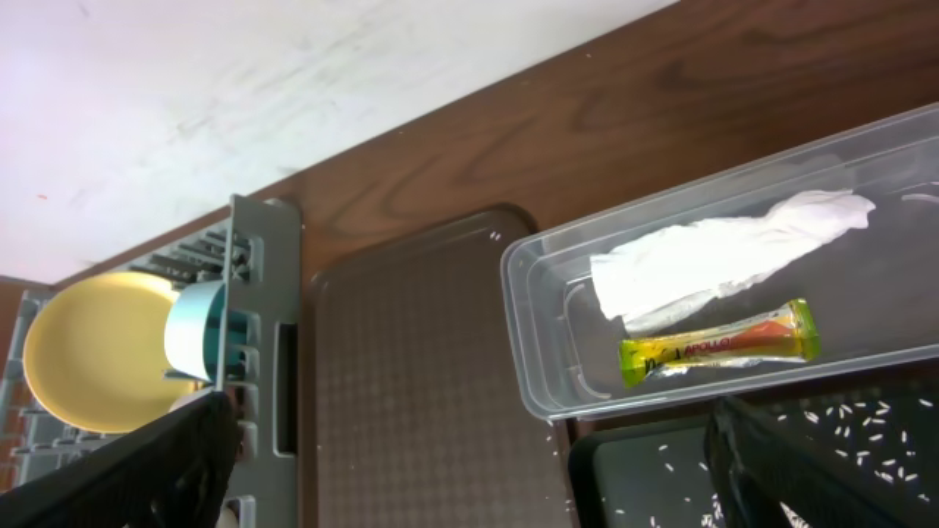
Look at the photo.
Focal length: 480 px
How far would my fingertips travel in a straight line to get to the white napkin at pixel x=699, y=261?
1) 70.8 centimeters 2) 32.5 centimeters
2) 32.5 centimeters
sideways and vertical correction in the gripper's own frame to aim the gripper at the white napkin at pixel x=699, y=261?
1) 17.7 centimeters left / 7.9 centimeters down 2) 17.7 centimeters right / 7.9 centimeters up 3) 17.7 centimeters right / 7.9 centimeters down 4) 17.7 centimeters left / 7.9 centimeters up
3) 17.7 centimeters right / 7.9 centimeters down
